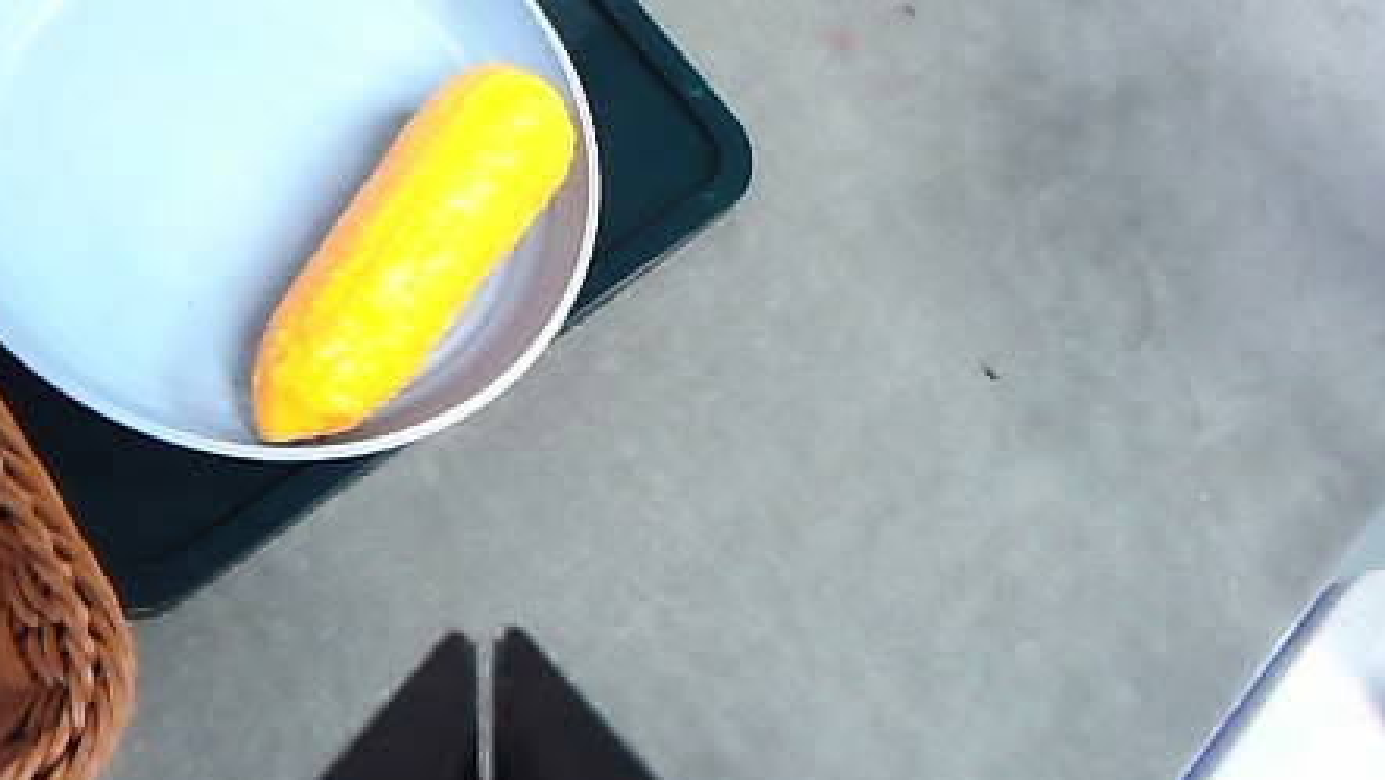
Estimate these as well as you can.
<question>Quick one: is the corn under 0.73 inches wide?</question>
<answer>No</answer>
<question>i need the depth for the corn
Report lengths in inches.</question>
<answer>16 inches</answer>
